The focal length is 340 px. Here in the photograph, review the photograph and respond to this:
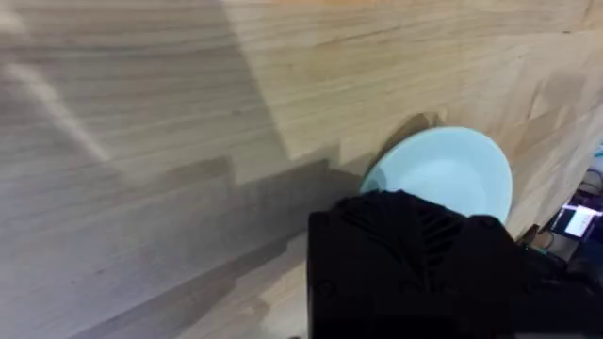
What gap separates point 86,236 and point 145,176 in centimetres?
2.5

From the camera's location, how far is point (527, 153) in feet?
1.421

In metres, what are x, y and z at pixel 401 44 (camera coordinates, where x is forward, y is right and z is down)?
(0.172, 0.052, -0.064)

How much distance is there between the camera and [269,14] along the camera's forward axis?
11.8 centimetres

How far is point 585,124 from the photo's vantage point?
2.068 ft

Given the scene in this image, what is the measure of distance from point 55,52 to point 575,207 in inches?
104.56

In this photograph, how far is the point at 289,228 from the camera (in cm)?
17.4

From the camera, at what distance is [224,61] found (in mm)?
114

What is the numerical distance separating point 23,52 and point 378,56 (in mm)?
136

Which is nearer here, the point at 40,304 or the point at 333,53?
the point at 40,304

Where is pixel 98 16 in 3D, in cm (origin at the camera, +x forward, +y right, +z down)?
(8.6, -5.0, -3.9)

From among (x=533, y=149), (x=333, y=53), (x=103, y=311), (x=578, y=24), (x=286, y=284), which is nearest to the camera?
(x=103, y=311)

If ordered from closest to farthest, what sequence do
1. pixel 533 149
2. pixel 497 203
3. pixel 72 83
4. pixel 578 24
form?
pixel 72 83, pixel 497 203, pixel 578 24, pixel 533 149

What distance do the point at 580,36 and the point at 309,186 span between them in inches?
15.60

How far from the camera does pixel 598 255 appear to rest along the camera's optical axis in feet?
6.622

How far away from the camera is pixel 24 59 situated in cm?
8.0

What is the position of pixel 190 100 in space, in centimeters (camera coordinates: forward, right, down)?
(11.1, -3.5, -2.4)

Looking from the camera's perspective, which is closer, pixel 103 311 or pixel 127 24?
pixel 127 24

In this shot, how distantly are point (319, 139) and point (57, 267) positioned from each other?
11.0cm

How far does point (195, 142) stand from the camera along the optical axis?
0.119 meters

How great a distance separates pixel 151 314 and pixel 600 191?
2.640 m

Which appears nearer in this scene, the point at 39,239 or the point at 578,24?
the point at 39,239

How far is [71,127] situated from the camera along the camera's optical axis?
9.2 centimetres
